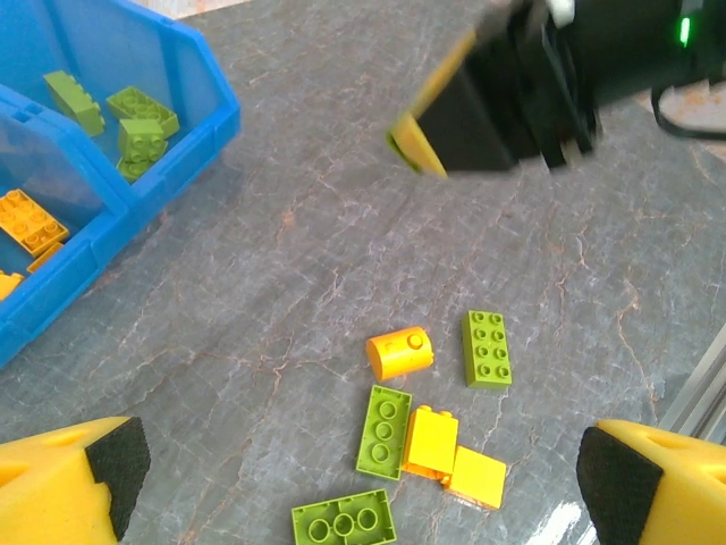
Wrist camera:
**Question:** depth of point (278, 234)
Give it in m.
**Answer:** 0.422 meters

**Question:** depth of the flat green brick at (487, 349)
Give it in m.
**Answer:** 0.370 meters

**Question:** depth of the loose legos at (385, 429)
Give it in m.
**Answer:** 0.335 meters

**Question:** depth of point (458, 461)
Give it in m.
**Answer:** 0.325 meters

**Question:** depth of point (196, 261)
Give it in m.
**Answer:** 0.391 meters

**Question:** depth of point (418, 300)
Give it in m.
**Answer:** 0.410 meters

